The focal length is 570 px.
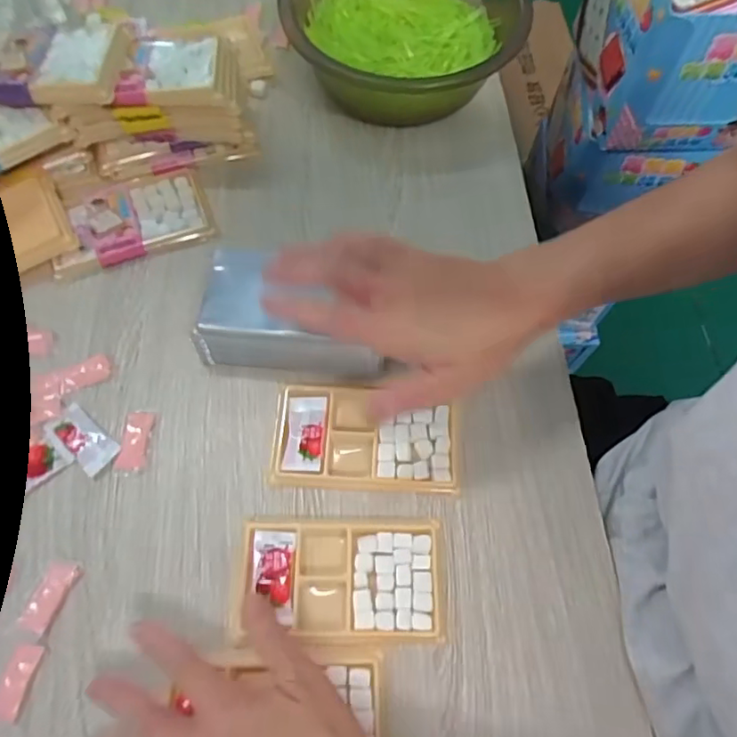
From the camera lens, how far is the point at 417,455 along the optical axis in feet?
1.344

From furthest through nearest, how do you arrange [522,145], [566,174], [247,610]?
[522,145] → [566,174] → [247,610]

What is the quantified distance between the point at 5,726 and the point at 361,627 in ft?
0.728

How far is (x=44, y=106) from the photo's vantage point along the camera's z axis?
0.459 meters

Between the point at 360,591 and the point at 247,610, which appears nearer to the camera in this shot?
the point at 247,610

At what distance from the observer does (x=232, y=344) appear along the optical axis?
0.413 meters

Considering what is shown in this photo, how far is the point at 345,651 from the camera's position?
0.354 metres

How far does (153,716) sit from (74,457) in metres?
0.183

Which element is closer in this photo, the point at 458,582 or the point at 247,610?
the point at 247,610

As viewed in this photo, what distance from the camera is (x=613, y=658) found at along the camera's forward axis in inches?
14.38

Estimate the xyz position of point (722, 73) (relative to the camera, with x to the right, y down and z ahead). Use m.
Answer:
(0.281, -0.234, 0.451)

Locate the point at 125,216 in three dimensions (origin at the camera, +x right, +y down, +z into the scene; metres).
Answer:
(-0.206, -0.129, 0.482)

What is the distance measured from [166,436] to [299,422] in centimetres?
10.0

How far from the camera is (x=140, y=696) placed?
1.096 feet

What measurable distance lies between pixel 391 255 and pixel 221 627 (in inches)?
10.33

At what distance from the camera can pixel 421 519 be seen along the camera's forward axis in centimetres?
39.6

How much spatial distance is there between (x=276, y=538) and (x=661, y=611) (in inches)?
9.57

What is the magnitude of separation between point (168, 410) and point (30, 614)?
0.516ft

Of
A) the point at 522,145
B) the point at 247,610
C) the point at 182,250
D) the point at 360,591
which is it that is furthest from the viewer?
the point at 522,145

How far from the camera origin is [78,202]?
496 mm

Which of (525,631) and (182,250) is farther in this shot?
(182,250)

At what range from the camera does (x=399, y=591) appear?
369 millimetres

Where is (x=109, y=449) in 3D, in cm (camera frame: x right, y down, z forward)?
(-18.8, 5.8, 41.3)
